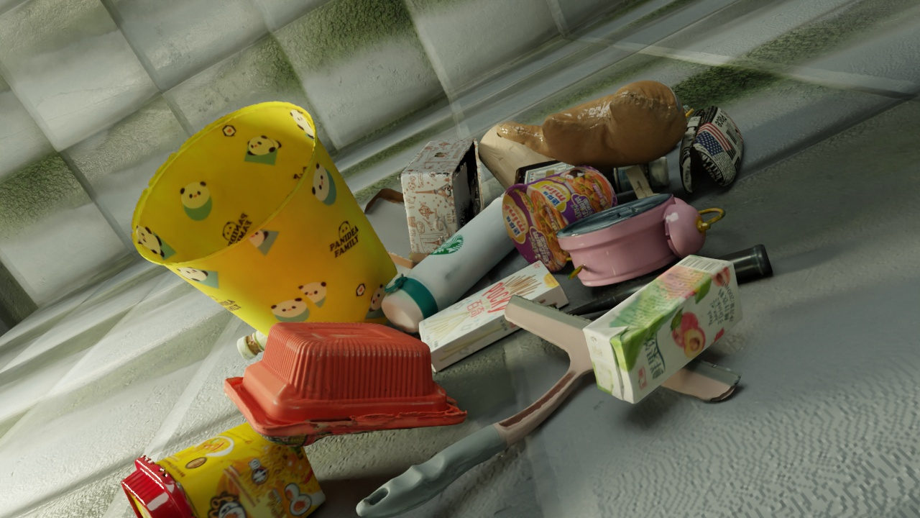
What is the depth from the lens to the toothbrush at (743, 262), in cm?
59.7
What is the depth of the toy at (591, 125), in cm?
78.4
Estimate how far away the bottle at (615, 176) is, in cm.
85.2
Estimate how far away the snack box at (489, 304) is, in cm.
70.6
